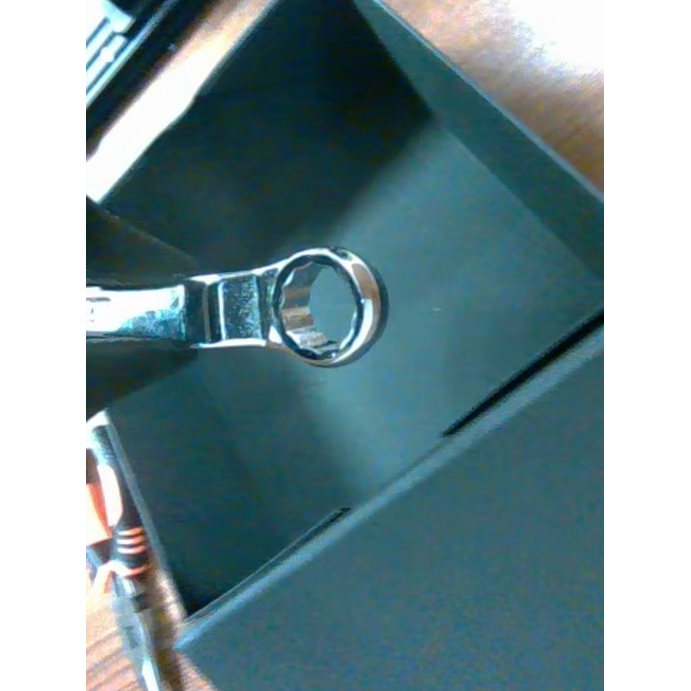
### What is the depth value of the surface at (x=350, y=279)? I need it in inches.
Around 3.0 inches.

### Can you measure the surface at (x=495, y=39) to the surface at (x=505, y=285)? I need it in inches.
Around 5.0 inches.

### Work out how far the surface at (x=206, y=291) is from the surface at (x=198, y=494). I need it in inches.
Around 6.8 inches.

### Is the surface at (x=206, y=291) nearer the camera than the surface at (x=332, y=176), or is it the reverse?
The surface at (x=206, y=291).

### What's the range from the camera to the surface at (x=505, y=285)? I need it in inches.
Around 8.3 inches.

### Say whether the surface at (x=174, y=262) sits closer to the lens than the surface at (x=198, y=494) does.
Yep.

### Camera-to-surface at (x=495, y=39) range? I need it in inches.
Around 8.8 inches.

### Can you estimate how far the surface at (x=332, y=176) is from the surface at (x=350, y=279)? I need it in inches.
Around 7.7 inches.

